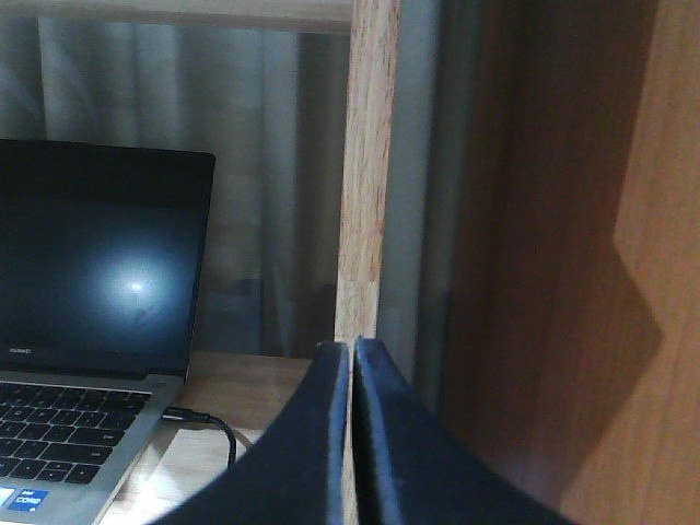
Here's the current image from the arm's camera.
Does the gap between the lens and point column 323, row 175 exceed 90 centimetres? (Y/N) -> N.
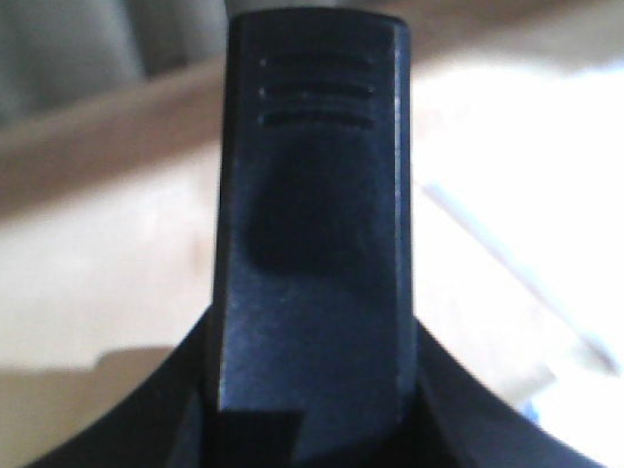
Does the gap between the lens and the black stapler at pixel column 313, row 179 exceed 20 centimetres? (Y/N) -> N.
